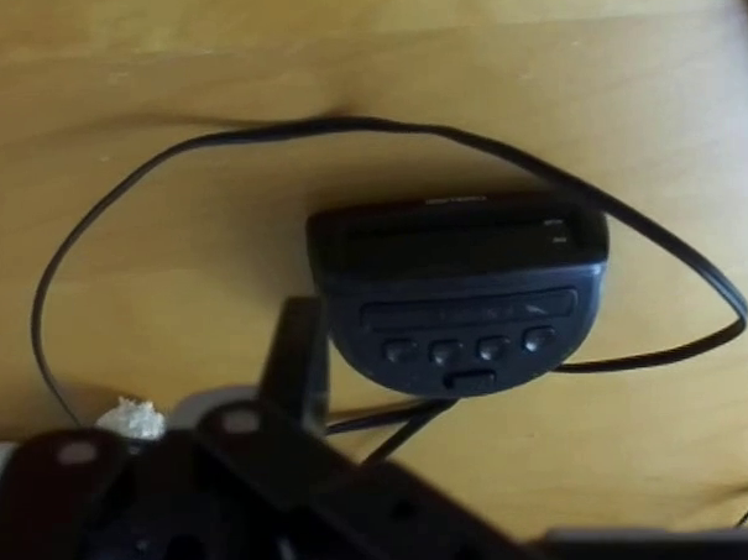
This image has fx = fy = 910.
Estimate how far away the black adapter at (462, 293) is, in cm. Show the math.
True span ≈ 6.7 cm
Opposite edges: (454, 197), (471, 396)
Span in pixels = sqrt((471 - 454)^2 + (396 - 197)^2) = 200 px
Distance = focal length * true span / span in pixels = 910 * 6.7 / 200 = 30.5 cm
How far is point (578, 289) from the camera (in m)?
0.290
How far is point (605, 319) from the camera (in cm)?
34.1
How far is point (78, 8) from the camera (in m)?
0.271
